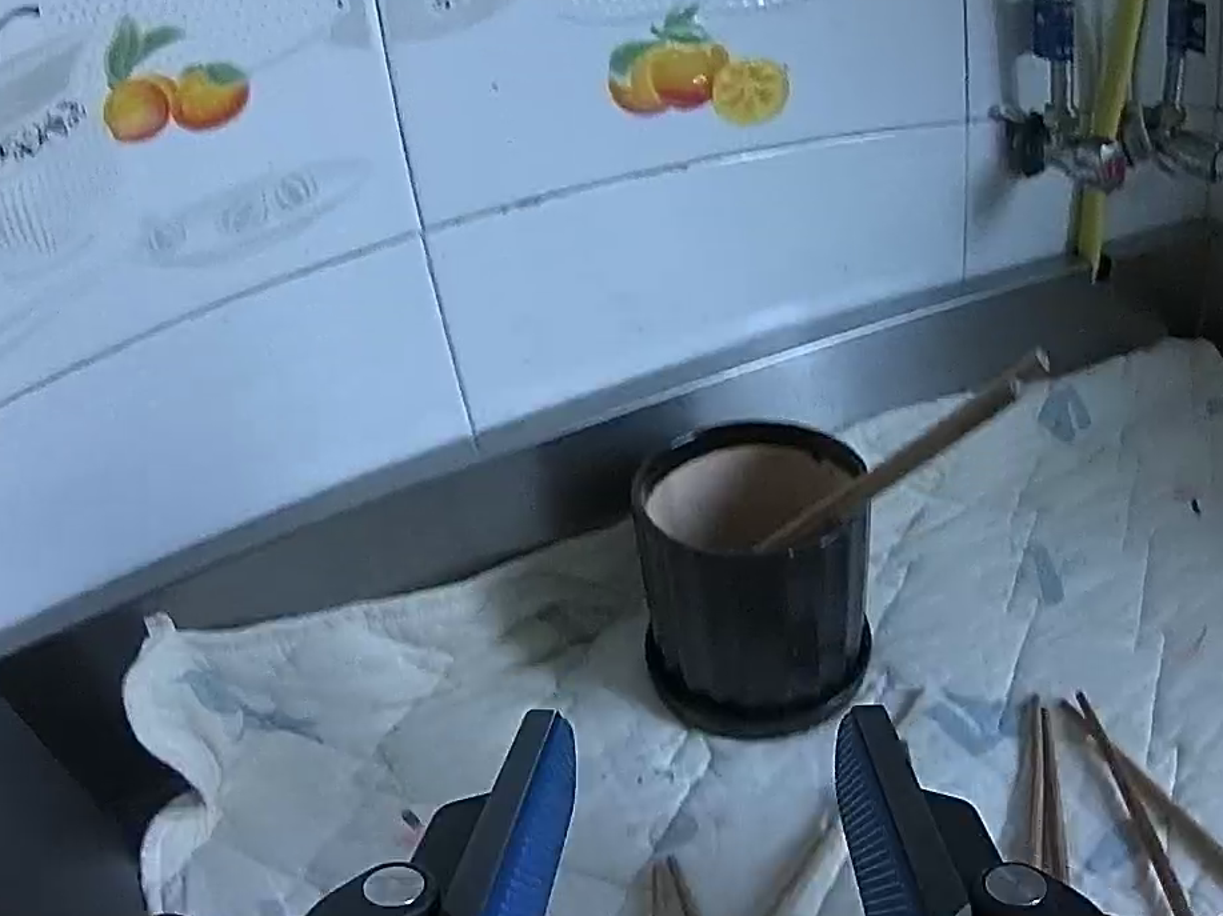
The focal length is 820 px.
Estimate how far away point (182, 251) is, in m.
0.289
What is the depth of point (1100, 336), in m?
0.572
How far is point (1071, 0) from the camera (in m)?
0.389
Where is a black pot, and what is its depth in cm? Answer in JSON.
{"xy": [758, 644], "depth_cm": 34.9}
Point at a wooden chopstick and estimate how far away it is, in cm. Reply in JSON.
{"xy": [1003, 391], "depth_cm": 27.0}
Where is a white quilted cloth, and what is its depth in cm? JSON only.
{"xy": [1158, 535], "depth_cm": 45.9}
